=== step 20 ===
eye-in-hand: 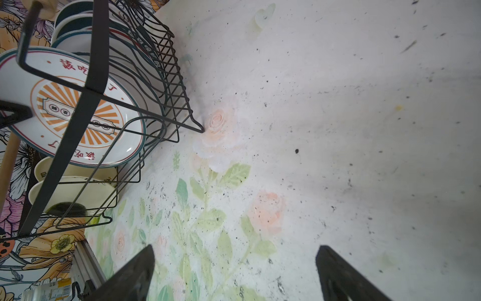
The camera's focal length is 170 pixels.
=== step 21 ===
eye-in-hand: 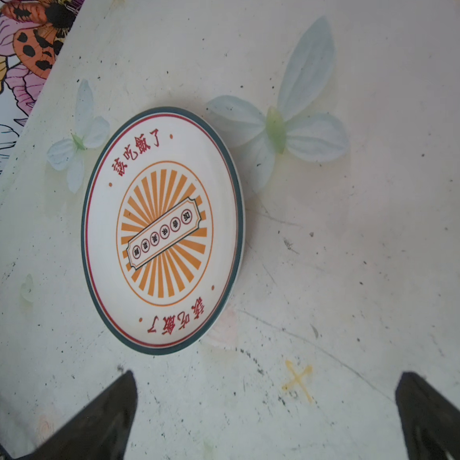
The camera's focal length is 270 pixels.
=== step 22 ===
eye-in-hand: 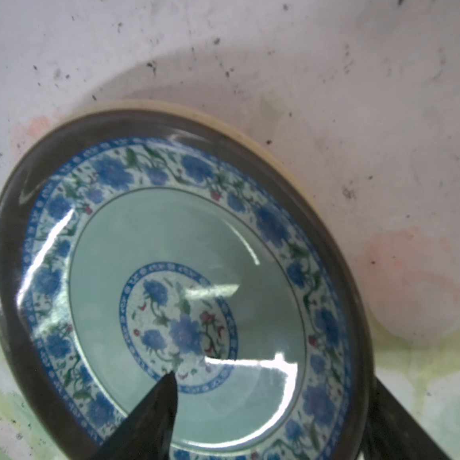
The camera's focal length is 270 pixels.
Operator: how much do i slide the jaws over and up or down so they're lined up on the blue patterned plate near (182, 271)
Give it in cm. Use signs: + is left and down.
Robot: [+3.1, -3.1]
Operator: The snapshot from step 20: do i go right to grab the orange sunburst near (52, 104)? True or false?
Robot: false
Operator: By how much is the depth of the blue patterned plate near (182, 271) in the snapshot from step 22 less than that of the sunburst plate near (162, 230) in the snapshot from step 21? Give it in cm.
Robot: 11.9
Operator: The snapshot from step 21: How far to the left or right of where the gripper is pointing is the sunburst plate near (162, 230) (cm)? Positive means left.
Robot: +8.4
